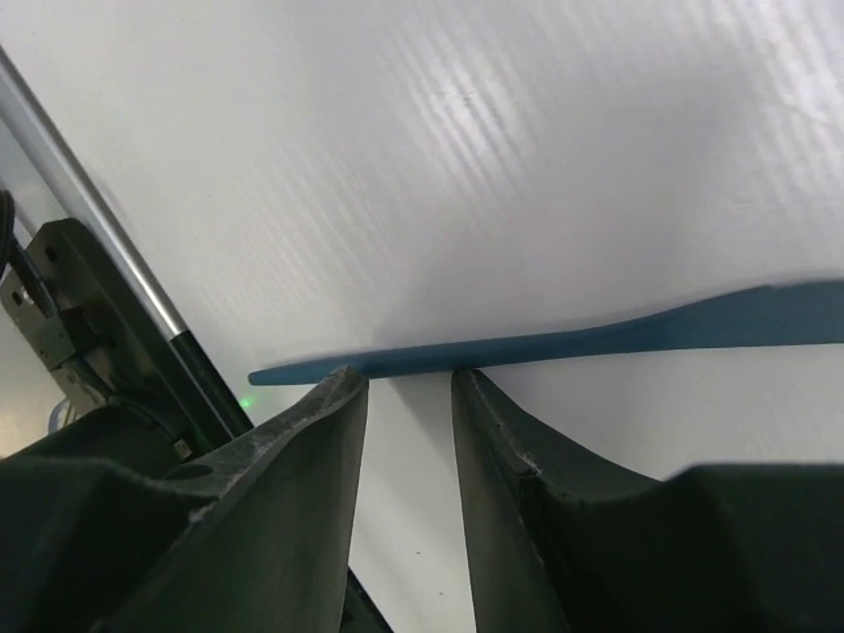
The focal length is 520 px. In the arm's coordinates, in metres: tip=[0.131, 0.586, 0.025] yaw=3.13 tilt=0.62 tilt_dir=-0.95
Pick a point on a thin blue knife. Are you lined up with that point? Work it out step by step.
Thin blue knife: pixel (795, 313)
Spot straight below the gripper: (418, 368)
Error right in the picture ~ 0.088 m
Error up in the picture ~ 0.033 m
Picture right, in the arm's axes = (cos(yaw), sin(yaw)) = (cos(3.13), sin(3.13)) = (-1.000, 0.012)
Picture up, in the arm's axes = (-sin(yaw), cos(yaw)) = (-0.012, -1.000)
Move = error right * picture right + error up * picture up = 0.088 * (-1.000, 0.012) + 0.033 * (-0.012, -1.000) = (-0.088, -0.032) m
Target = tip + move = (0.131, 0.586) + (-0.088, -0.032) = (0.043, 0.554) m
Distance to move = sqrt((-0.088)**2 + (-0.032)**2) = 0.094 m
Lined up (within 0.02 m)? 0.094 >= 0.02, so no
